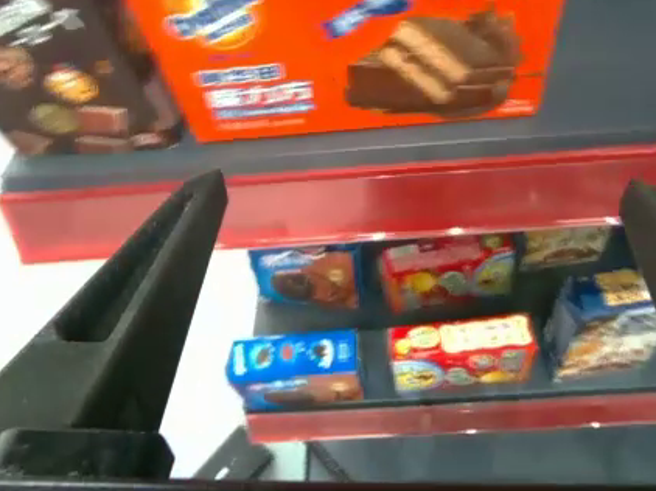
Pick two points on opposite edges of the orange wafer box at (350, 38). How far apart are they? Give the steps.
Physical size ≈ 15.5 cm
Endpoints: (146, 38), (552, 38)
Size in the image = 552 − 146 = 406 px
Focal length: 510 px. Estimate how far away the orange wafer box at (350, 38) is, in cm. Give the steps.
Depth = focal length × physical size / size in the image = 510 × 15.5 / 406 = 19.5 cm
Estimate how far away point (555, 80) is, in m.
0.239
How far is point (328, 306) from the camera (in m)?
0.586
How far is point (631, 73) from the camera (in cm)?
23.9
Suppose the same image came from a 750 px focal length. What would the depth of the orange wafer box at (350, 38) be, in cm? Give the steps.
Depth = focal length × physical size / size in the image = 750 × 15.5 / 406 = 28.6 cm
